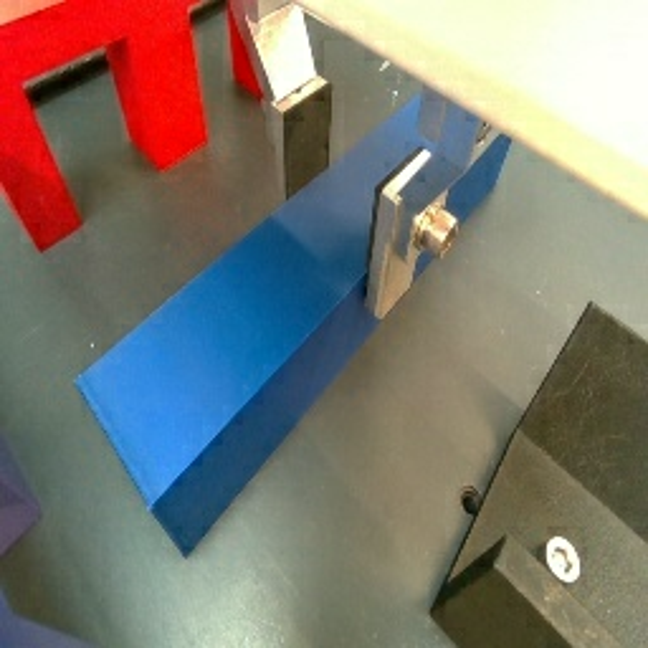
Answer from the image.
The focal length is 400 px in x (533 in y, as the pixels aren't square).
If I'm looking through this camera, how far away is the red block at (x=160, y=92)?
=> Seen from the camera, the red block at (x=160, y=92) lies at a depth of 18.4 centimetres.
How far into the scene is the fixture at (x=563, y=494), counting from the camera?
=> As far as I can tell, the fixture at (x=563, y=494) is 12.9 centimetres from the camera.
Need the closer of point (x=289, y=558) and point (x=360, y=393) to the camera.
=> Weighing point (x=289, y=558) against point (x=360, y=393) for camera distance, the nearer is point (x=289, y=558).
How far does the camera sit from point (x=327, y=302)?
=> The range from the camera to point (x=327, y=302) is 13.7 centimetres.
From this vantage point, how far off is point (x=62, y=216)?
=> As far as I can tell, point (x=62, y=216) is 17.5 centimetres from the camera.
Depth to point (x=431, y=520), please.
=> From the viewpoint of this photo, point (x=431, y=520) is 13.0 centimetres away.
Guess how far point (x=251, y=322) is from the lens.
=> The distance from the camera to point (x=251, y=322) is 13.3 centimetres.
